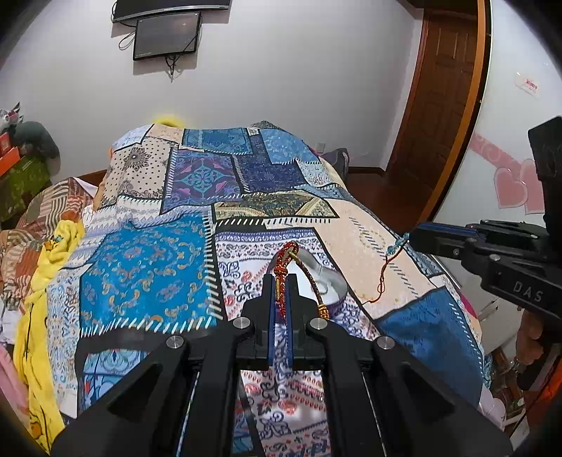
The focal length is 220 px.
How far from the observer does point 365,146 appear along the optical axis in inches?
74.77

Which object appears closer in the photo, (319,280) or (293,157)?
(319,280)

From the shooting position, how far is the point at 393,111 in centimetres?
171.0

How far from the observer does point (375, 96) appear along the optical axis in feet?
5.06

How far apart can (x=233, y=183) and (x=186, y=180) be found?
0.13 m

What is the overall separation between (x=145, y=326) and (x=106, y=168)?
1514mm

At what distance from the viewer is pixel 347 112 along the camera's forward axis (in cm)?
158.2

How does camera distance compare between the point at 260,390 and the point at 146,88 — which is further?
the point at 146,88

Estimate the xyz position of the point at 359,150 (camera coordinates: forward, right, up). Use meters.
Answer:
(1.906, 0.748, 0.736)

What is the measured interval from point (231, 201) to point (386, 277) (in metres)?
0.35

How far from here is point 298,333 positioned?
7.5cm

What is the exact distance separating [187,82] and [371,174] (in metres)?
1.88

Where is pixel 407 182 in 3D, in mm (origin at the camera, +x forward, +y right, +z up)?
(1786, 1198, 422)

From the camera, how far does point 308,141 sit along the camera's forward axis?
1654mm

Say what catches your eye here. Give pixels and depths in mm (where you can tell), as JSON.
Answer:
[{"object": "patchwork quilt", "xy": [197, 225], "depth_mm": 357}, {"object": "shallow white tray", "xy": [334, 285], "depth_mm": 249}, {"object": "thin red string bracelet", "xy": [382, 269]}, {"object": "brown wooden door", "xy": [443, 88], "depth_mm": 1150}, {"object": "dark wall-mounted screen", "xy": [165, 35]}, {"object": "yellow cloth", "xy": [53, 267]}]

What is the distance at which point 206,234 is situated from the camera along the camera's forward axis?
327 mm

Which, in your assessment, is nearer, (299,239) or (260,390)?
(260,390)

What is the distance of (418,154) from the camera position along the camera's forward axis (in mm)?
1607
